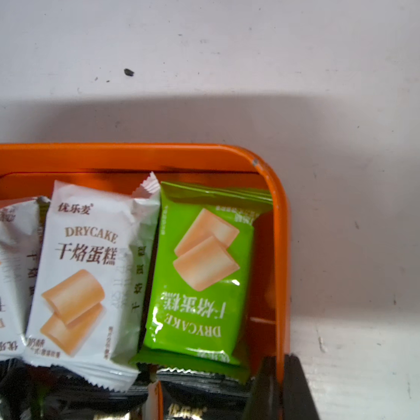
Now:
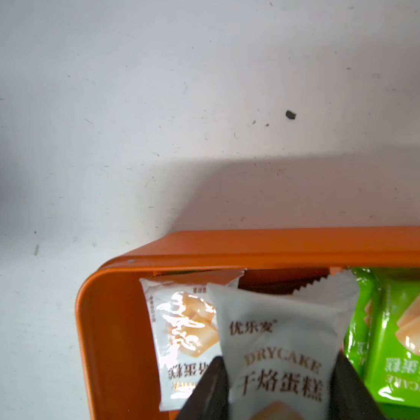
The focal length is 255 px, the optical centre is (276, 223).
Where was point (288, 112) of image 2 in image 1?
[126, 70]
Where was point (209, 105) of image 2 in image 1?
[55, 61]
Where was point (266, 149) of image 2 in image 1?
[105, 101]
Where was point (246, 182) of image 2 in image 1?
[85, 131]
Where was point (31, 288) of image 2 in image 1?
out of view
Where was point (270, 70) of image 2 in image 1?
[111, 33]
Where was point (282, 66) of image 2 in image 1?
[122, 30]
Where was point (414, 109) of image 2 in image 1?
[236, 68]
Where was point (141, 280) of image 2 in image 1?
out of view
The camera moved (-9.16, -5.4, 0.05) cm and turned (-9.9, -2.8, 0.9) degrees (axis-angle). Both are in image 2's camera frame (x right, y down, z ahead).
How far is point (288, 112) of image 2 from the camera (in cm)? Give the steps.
In image 1: (126, 70)
Lens distortion: small, but non-square pixels can throw off triangulation
Estimated depth: about 14.0 cm
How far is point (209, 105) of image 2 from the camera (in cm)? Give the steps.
In image 1: (55, 61)
Lens distortion: small, but non-square pixels can throw off triangulation
Estimated depth: about 14.3 cm
